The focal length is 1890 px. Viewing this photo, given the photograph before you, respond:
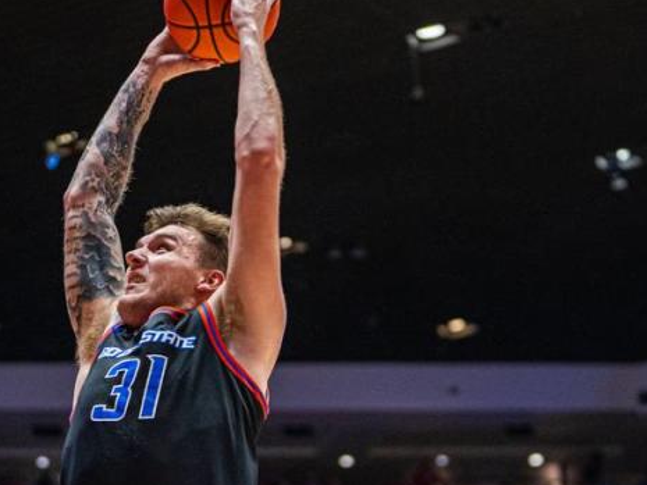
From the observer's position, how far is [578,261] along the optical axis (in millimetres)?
22716

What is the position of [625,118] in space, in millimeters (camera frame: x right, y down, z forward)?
(2937, -1203, 18491)

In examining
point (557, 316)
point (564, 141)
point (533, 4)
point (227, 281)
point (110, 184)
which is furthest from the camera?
point (557, 316)

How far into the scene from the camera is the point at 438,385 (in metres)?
27.6

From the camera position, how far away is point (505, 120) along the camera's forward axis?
18.3m

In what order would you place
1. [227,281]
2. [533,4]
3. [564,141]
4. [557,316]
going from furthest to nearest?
[557,316]
[564,141]
[533,4]
[227,281]

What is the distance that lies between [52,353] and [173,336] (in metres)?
22.4

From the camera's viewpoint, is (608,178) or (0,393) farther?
(0,393)

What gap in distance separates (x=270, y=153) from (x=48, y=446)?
2558 centimetres

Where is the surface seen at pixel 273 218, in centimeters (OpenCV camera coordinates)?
(-10, -5, 377)

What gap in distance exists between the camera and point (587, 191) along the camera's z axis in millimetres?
20360

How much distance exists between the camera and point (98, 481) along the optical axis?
3.68 meters

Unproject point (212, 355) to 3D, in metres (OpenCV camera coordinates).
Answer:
(-0.23, 0.23, 3.81)

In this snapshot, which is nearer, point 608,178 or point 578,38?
point 578,38

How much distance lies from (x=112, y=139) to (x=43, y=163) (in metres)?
14.1

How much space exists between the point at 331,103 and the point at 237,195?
1372cm

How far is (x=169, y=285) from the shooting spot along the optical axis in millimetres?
4009

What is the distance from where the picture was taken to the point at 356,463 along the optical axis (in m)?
30.9

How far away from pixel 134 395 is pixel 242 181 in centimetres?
48

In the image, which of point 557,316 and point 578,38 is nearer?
point 578,38

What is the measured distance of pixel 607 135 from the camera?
1891 cm

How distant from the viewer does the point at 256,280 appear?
3736 millimetres

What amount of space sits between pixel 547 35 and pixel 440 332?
9734 millimetres
